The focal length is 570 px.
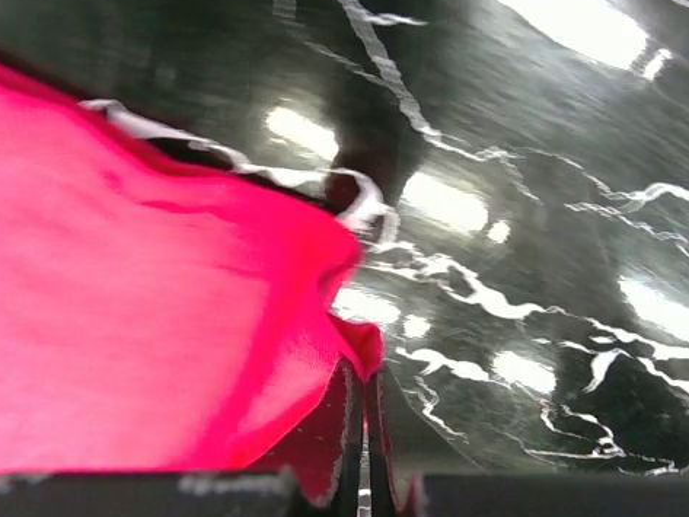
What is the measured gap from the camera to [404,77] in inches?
5.31

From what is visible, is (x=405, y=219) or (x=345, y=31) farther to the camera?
(x=405, y=219)

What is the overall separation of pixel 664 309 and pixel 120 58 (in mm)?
170

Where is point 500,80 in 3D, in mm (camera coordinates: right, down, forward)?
(36, -41, 134)

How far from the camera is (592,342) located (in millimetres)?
187

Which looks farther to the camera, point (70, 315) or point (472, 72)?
point (70, 315)

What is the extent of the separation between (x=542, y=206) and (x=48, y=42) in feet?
0.42

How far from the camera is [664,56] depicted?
0.13m

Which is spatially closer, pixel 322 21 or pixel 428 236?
pixel 322 21

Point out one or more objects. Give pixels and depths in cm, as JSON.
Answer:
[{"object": "t-shirt", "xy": [89, 280], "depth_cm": 17.7}]

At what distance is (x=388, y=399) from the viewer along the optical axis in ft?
0.36

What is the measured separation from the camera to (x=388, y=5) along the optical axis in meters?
0.12

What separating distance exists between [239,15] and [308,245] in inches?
2.39

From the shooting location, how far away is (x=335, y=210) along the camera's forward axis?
161 millimetres

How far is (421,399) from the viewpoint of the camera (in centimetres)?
21.4

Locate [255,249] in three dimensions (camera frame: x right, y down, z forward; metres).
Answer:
(-0.025, -0.002, 0.164)

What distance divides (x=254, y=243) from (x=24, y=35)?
0.07 m

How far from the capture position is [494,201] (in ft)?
0.51
